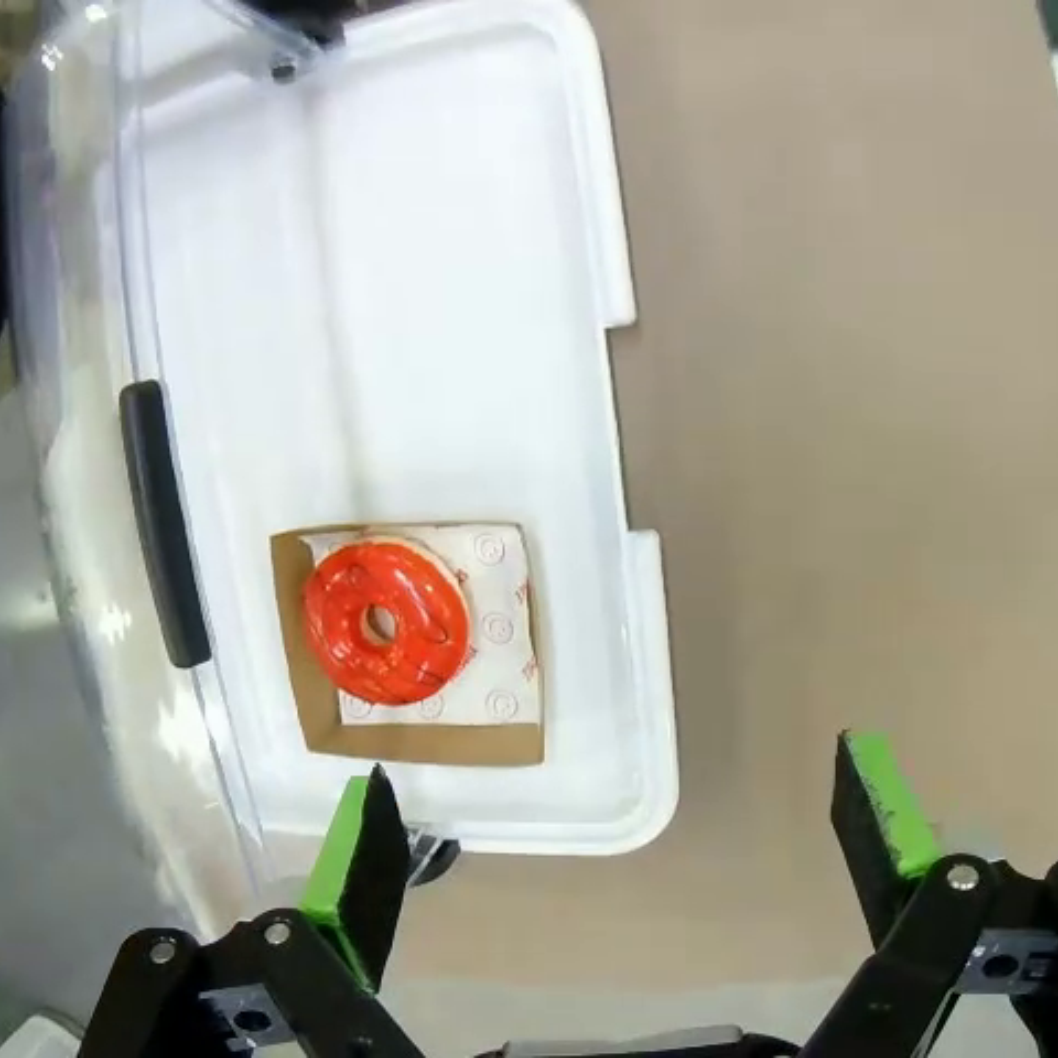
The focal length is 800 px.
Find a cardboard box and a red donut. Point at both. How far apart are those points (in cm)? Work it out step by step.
Cardboard box: pixel (424, 743), depth ≈ 43.0 cm
Red donut: pixel (384, 607), depth ≈ 40.4 cm
Offset across the image ≈ 8.0 cm
Depth offset = 43.0 − 40.4 = 2.6 cm
Distance = √(offset across the image² + depth offset²) = √(8.0² + 2.6²) = 8.4 cm
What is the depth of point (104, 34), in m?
0.223
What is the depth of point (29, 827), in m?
1.767
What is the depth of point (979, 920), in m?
0.084
